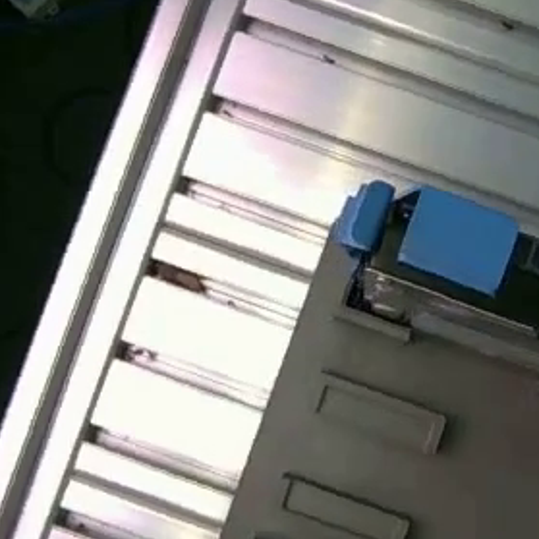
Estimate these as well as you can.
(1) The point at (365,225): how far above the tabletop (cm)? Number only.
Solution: 16.3
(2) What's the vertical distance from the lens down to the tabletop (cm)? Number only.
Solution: 34.7
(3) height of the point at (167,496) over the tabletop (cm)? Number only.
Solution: 0.0
